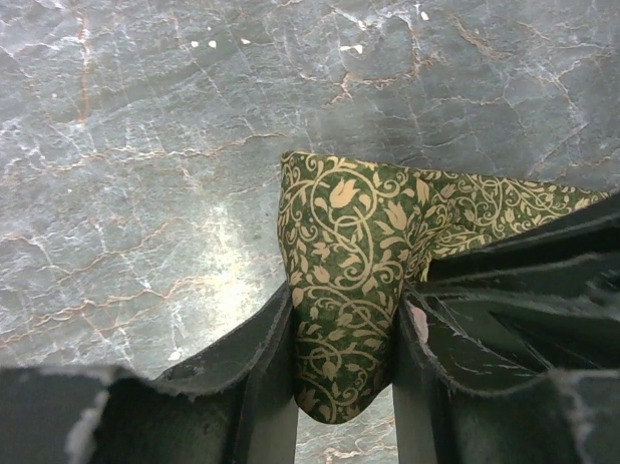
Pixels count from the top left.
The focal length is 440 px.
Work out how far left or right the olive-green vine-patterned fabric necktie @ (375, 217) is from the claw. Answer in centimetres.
Right 0.8 cm.

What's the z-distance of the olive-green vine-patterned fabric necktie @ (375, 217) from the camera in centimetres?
10.5 cm.

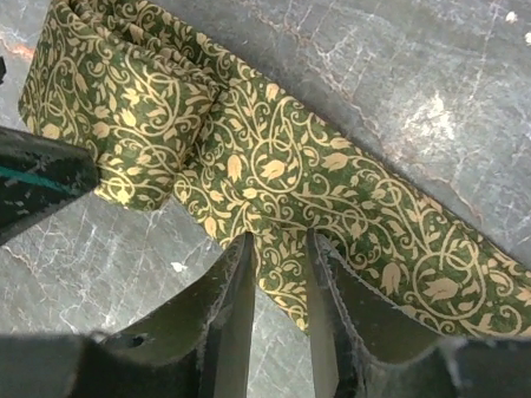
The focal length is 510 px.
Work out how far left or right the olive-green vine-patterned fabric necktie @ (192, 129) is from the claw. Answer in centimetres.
Left 2.6 cm.

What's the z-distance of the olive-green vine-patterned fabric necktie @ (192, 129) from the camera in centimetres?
15.1 cm.

